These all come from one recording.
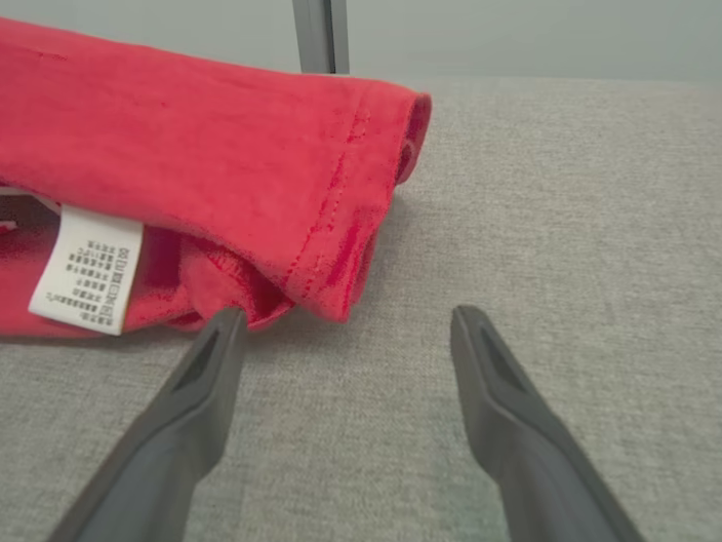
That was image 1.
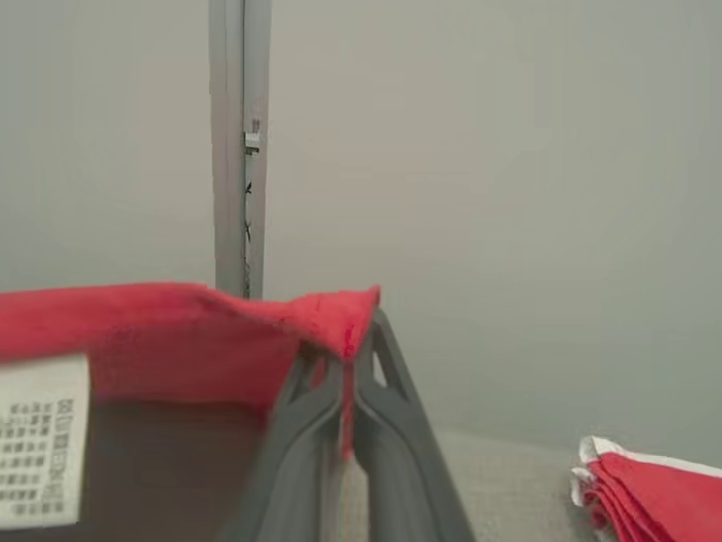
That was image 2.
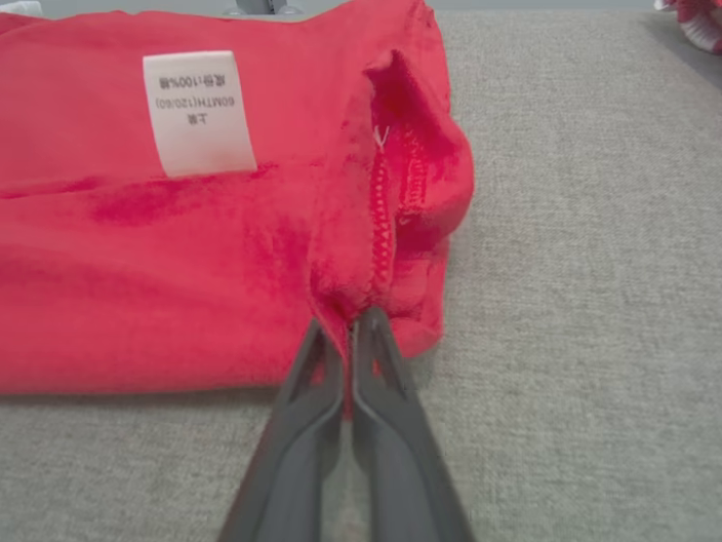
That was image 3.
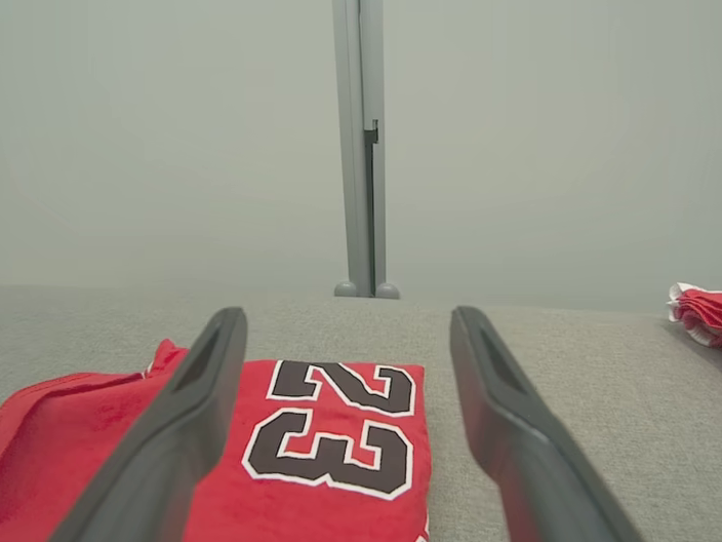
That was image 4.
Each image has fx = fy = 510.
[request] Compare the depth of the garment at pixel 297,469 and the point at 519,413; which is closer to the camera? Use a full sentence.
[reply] Looking at the garment at pixel 297,469 and the point at 519,413, what sits nearer the lens is the point at 519,413.
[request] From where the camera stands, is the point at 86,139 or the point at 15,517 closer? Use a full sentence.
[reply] From the camera's viewpoint, the closer of the point at 86,139 and the point at 15,517 is the point at 15,517.
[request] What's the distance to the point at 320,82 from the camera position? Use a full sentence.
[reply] Measured from the camera, the point at 320,82 is 75.2 centimetres away.
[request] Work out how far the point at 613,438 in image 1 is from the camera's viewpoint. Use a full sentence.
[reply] Relative to the camera, the point at 613,438 in image 1 sits at a depth of 11.4 centimetres.
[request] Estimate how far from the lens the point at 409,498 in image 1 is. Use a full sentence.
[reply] The range from the camera to the point at 409,498 in image 1 is 10.5 centimetres.
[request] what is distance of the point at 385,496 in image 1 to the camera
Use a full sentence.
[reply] Judging by eye, the point at 385,496 in image 1 is 10.5 centimetres from the camera.
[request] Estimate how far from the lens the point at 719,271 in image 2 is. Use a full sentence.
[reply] Seen from the camera, the point at 719,271 in image 2 lies at a depth of 53.0 centimetres.
